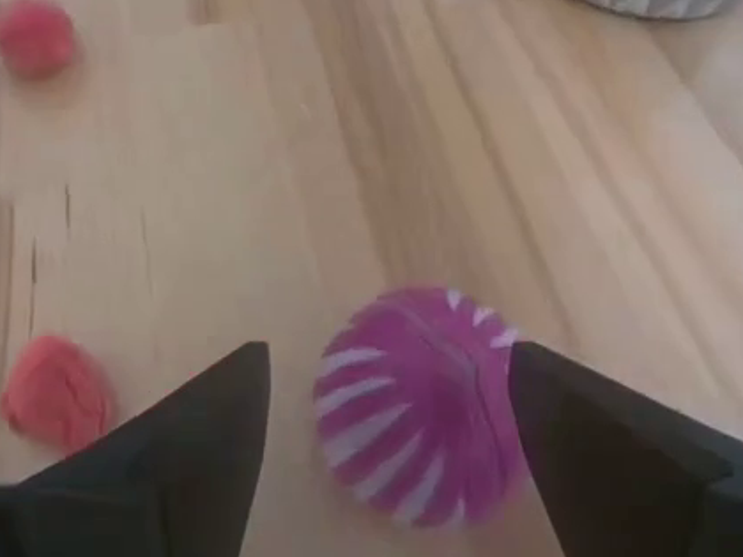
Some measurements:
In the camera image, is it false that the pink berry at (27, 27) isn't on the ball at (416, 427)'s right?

no

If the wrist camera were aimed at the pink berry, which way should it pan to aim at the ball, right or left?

right

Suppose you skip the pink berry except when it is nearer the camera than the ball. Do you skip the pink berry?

yes

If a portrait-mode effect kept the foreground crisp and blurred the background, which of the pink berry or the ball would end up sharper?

the ball

